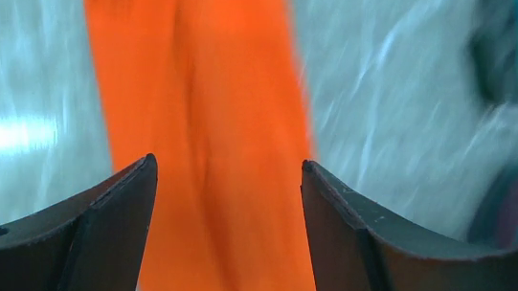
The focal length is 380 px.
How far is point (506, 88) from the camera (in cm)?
45.8
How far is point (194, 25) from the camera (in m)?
0.34
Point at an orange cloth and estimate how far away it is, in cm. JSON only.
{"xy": [185, 4], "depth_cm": 33.7}
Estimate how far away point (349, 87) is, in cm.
41.2
